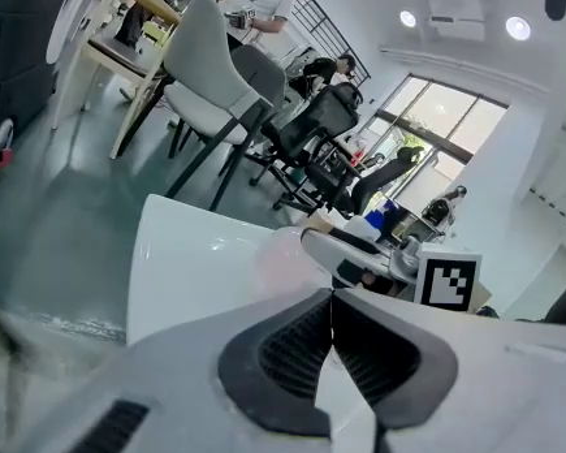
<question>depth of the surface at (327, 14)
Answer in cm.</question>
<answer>350</answer>
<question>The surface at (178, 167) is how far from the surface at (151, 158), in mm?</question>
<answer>166</answer>
